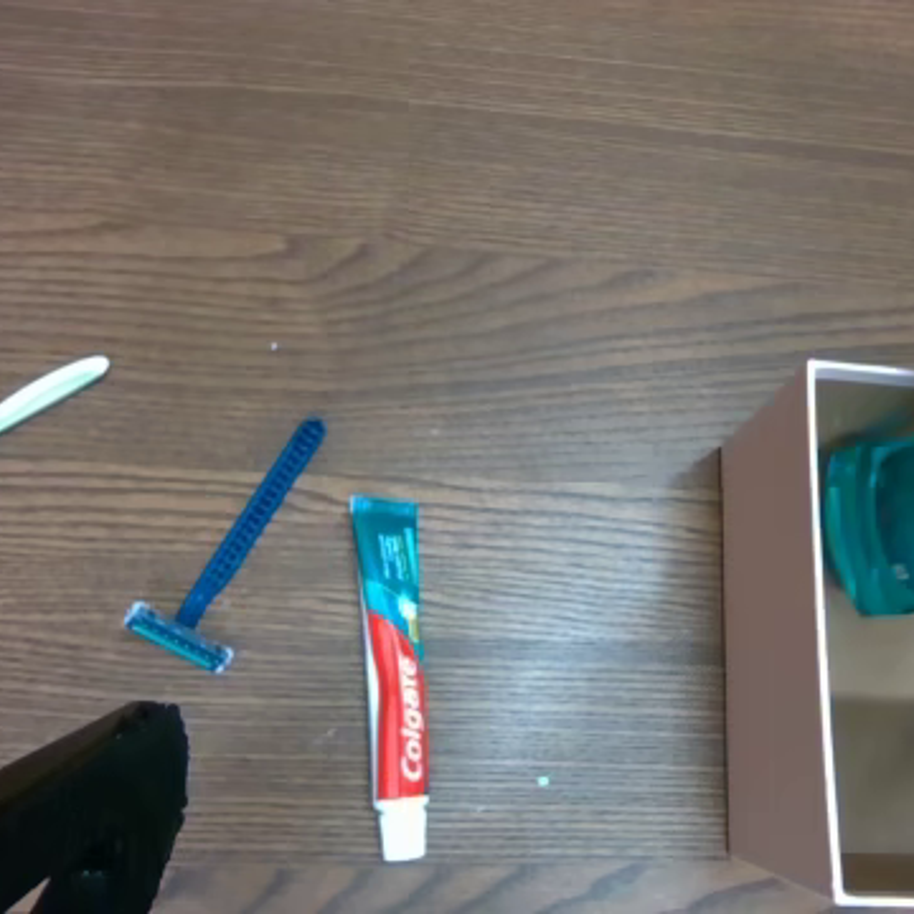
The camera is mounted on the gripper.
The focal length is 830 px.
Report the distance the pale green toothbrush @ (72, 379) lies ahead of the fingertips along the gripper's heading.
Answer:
270 mm
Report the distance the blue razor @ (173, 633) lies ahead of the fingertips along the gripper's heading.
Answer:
197 mm
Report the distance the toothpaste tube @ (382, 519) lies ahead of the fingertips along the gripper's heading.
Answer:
235 mm
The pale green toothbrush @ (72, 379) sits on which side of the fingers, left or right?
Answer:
Left
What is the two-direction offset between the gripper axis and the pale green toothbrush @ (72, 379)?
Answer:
Left: 222 mm, then down: 56 mm
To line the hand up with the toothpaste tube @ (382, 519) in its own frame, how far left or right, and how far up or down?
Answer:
Left: 82 mm, then down: 106 mm
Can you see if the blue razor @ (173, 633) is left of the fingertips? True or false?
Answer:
True
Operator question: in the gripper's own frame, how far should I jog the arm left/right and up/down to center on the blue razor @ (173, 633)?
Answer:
Left: 163 mm, then down: 138 mm
